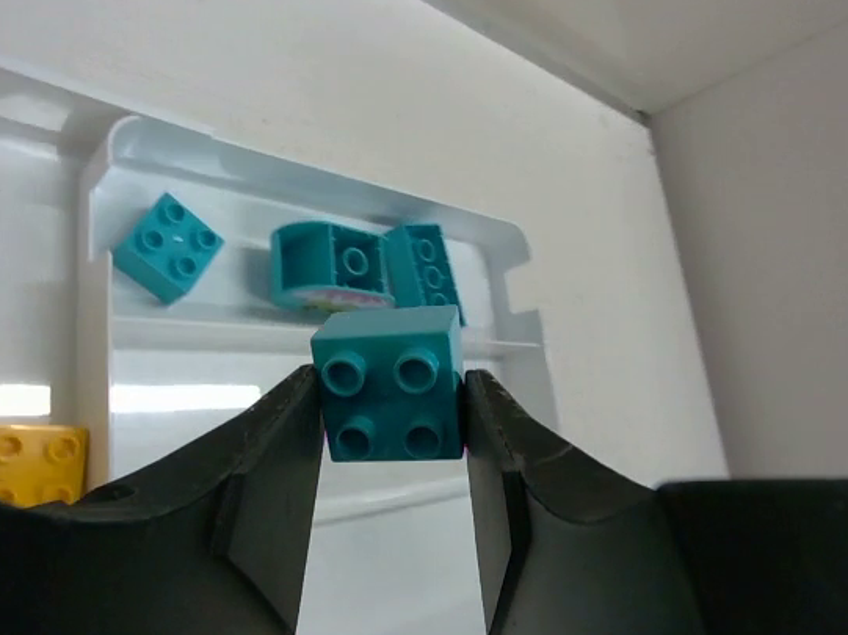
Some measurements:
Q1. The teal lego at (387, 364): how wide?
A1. 3.1 cm

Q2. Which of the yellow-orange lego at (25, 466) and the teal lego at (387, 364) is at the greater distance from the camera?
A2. the yellow-orange lego

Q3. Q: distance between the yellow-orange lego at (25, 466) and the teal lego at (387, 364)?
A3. 14.1 cm

